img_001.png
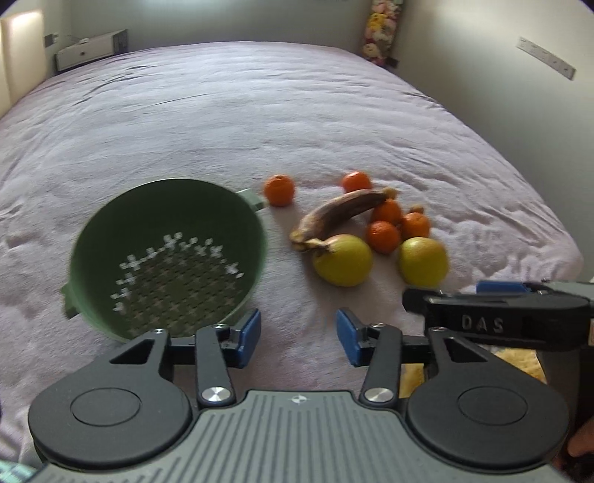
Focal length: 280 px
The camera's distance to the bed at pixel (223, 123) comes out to five hundred thirty-five millimetres.
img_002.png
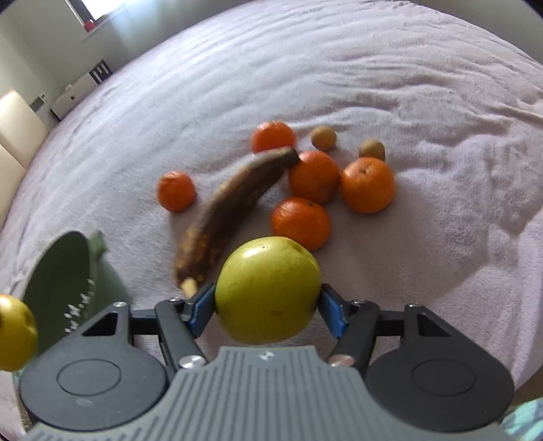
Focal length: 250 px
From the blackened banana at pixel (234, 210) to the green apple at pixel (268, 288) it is one hundred twenty-five millimetres.
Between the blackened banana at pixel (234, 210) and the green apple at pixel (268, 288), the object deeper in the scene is the blackened banana.
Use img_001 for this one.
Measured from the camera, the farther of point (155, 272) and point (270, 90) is point (270, 90).
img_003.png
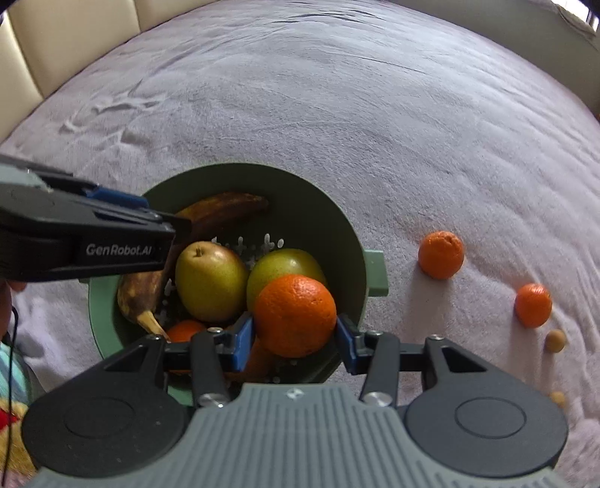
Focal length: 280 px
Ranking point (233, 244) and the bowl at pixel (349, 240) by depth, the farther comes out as point (233, 244).
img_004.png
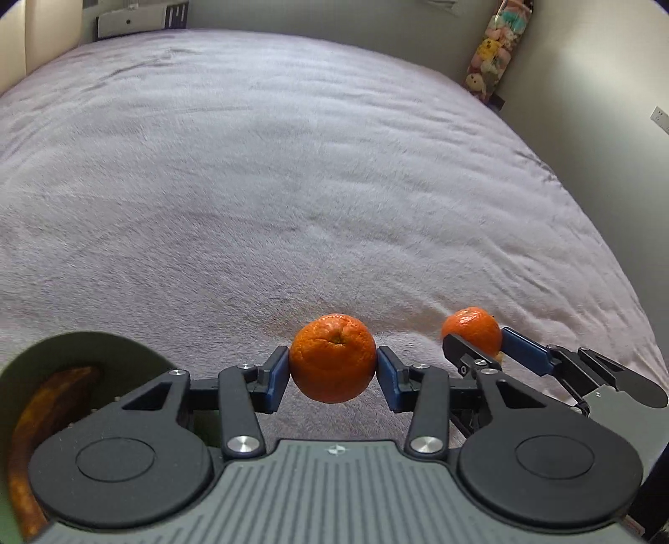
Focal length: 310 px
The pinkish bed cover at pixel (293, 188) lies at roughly three hundred eighty-two millimetres from the camera.
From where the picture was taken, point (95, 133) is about three hundred seventy-seven millimetres away.
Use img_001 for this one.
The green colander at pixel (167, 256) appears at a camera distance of three hundred fourteen millimetres.
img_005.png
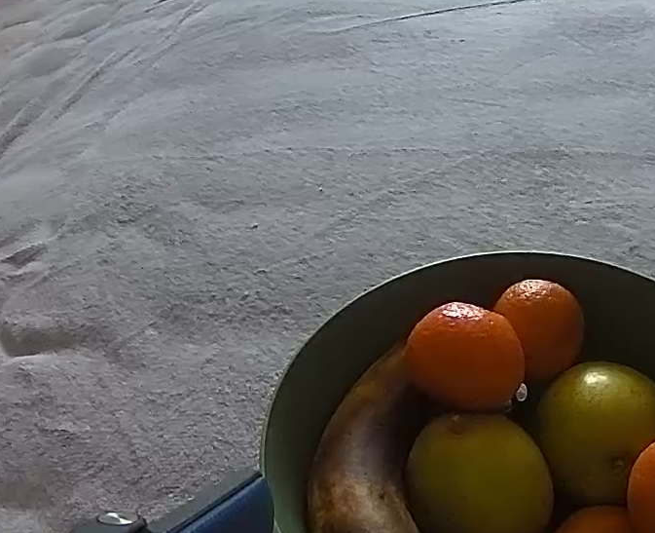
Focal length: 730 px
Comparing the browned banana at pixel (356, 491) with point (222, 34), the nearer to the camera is the browned banana at pixel (356, 491).
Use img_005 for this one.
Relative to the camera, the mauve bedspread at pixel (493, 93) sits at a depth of five hundred seventy-seven millimetres.
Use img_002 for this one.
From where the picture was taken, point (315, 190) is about two hundred four millimetres away.
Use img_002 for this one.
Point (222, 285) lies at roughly one hundred eighteen millimetres from the camera.
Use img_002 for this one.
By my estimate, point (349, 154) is two hundred thirty-eight millimetres from the camera.
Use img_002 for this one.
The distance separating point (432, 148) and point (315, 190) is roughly one hundred thirty-nine millimetres.
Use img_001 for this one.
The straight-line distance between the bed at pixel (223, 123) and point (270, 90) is two hundred fifty-four millimetres.
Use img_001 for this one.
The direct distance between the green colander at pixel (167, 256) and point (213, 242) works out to sixty-one millimetres.
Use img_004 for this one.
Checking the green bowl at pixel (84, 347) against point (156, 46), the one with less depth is the green bowl at pixel (84, 347).
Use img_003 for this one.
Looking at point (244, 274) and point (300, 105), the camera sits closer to point (244, 274).
